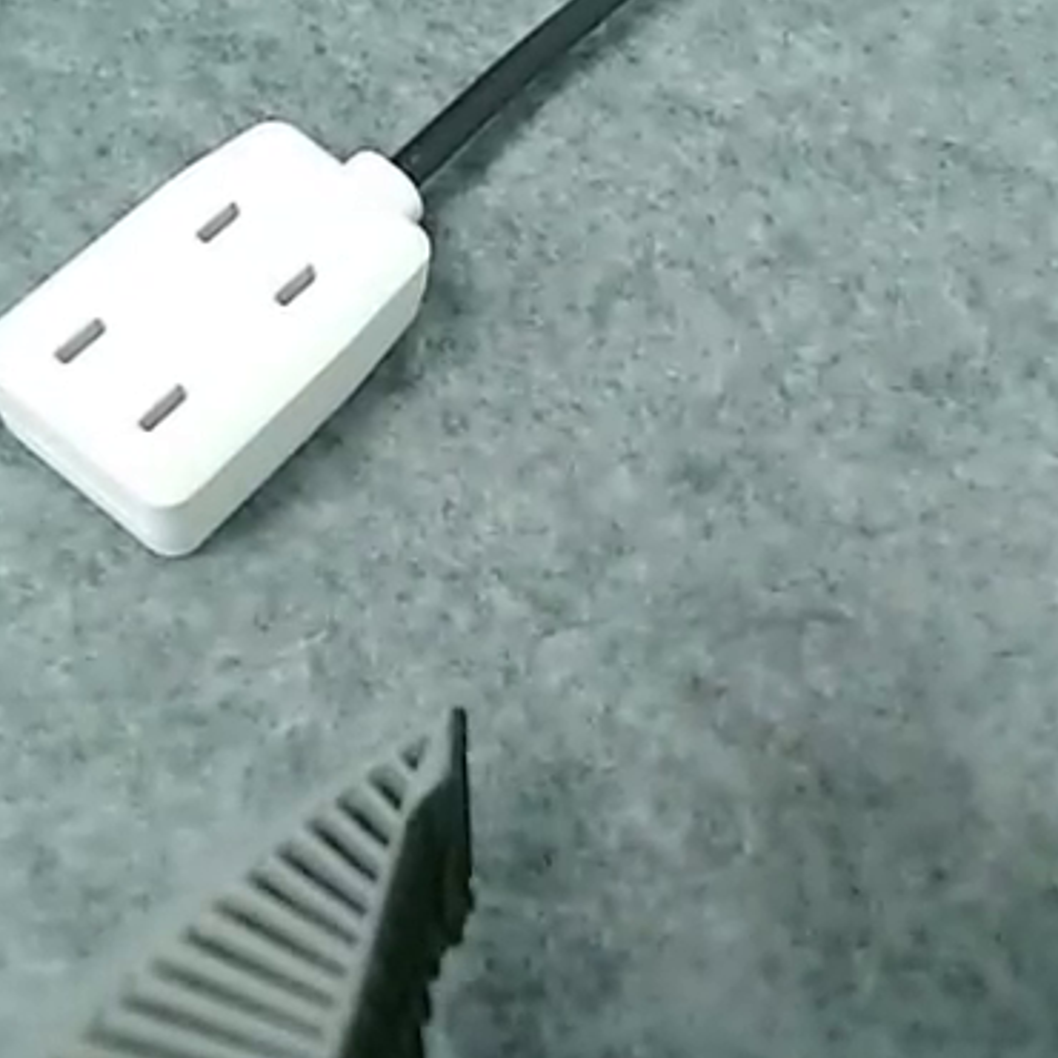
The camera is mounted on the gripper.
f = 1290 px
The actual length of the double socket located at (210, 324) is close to 4.7 centimetres.
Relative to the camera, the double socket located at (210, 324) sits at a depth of 13.0 centimetres.
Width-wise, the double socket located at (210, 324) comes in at 2.8 centimetres.
